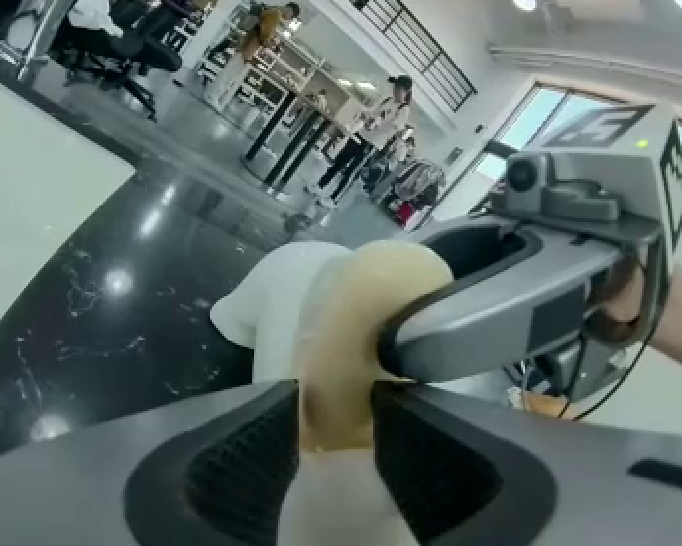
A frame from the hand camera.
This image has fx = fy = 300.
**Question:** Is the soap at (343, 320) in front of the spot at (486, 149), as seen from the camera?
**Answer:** yes

